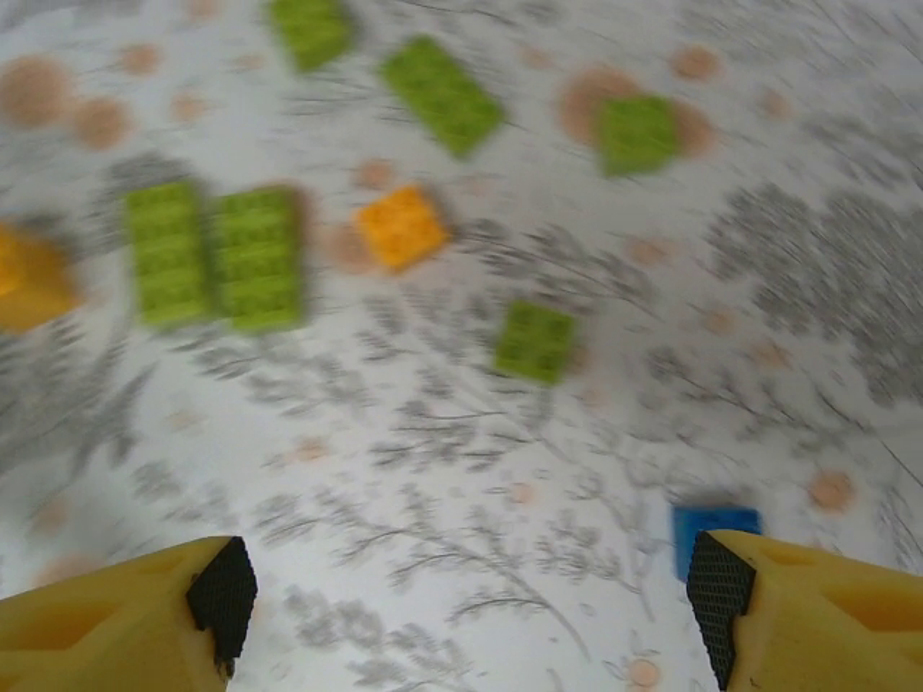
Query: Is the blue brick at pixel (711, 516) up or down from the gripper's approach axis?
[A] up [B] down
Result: [B]
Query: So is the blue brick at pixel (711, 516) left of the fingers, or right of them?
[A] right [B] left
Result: [A]
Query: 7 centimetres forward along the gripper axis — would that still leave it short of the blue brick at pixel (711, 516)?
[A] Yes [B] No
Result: [A]
